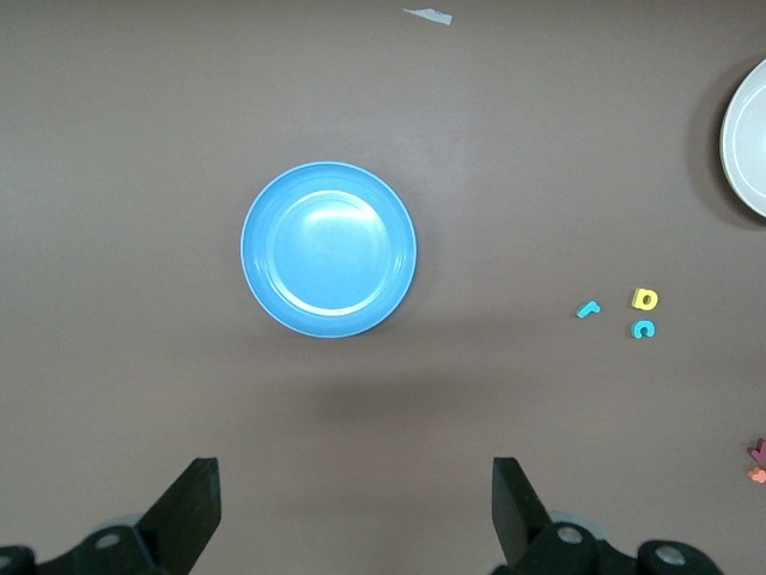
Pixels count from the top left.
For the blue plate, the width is 200 mm.
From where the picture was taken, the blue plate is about 541 mm away.
